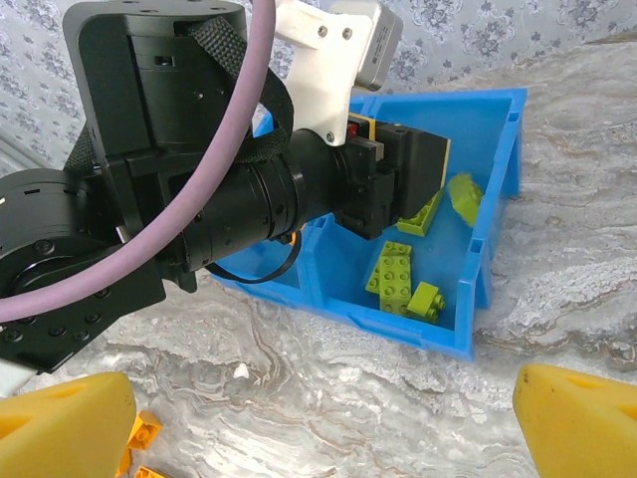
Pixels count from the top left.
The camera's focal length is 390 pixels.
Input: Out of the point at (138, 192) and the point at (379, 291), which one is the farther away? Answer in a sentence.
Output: The point at (379, 291) is farther.
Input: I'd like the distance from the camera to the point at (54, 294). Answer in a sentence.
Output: It's roughly 0.126 m from the lens.
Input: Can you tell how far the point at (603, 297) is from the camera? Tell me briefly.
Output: Depth: 0.340 m.
